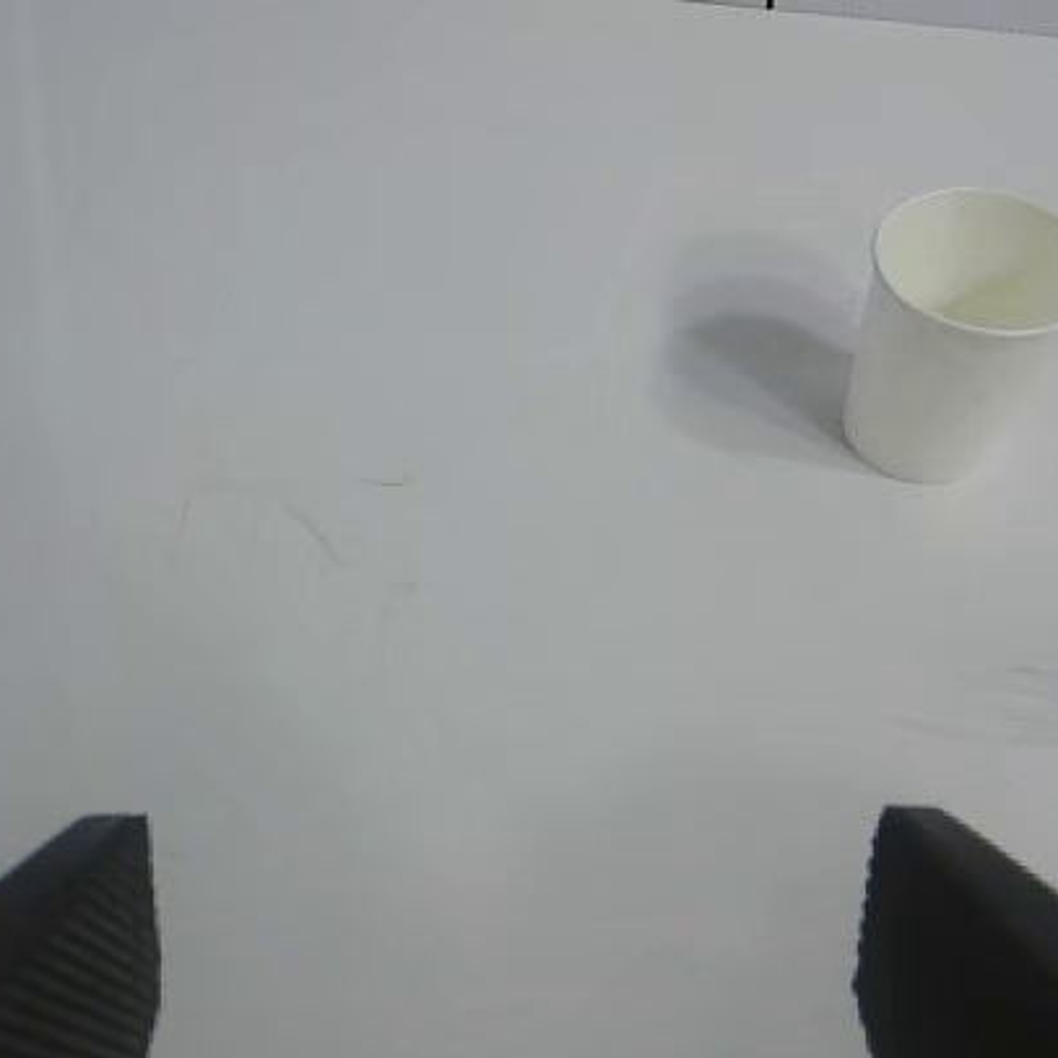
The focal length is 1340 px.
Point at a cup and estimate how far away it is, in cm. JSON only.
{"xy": [983, 274], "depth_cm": 46.5}
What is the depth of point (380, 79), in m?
0.610
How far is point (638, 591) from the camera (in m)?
0.447
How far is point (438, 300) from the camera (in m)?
0.526
